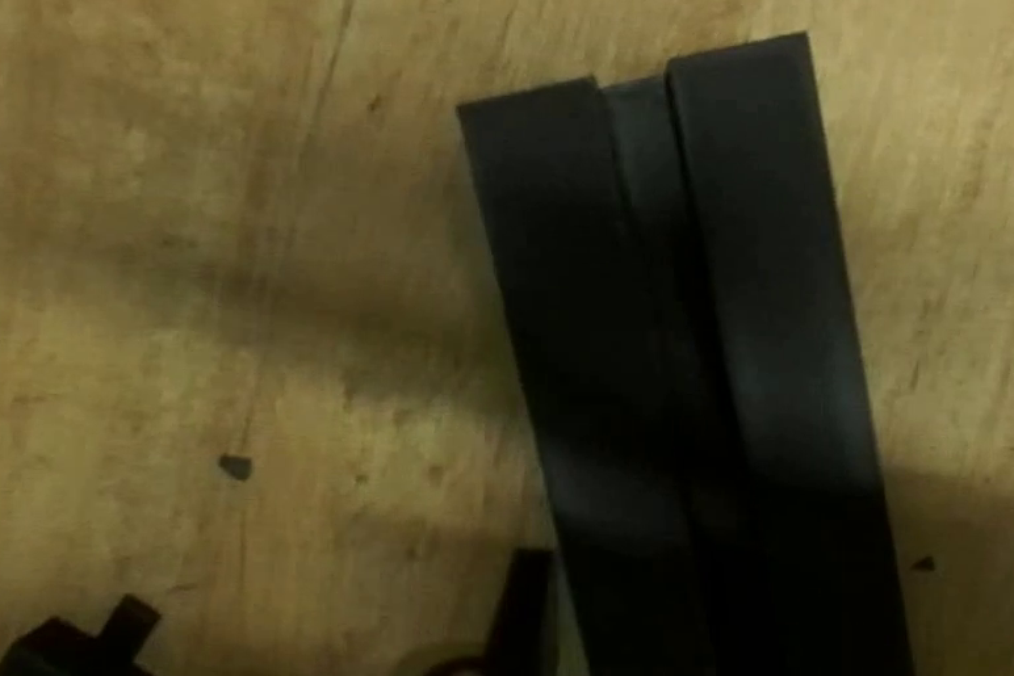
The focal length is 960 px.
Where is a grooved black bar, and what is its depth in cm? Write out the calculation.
Location: (745, 89)
Edge pixels: (741, 434), (868, 410)
Apparent span = √((868 − 741)² + (434 − 410)²) = 129 px
Physical span ≈ 2.5 cm
Depth = focal length × physical span / apparent span = 960 × 2.5 / 129 = 18.6 cm
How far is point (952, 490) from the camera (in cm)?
20.1
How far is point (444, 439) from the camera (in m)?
0.196
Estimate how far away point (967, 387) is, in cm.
19.8
